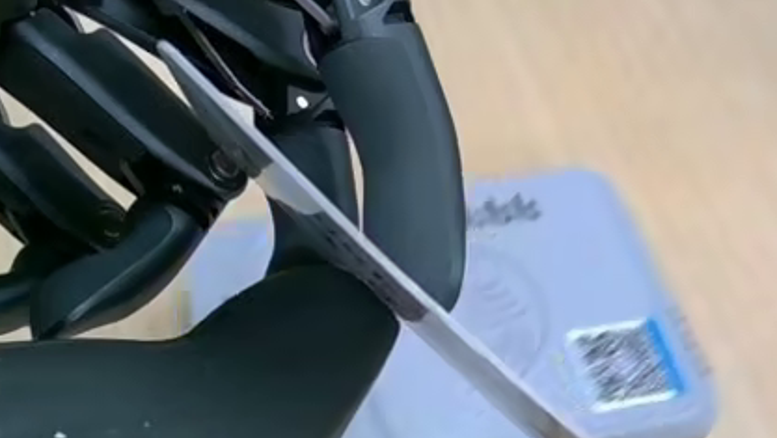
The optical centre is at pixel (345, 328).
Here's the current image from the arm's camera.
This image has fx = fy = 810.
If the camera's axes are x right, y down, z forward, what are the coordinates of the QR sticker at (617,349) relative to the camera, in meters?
(0.063, 0.005, 0.187)

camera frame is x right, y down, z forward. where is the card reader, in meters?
(0.053, -0.004, 0.192)

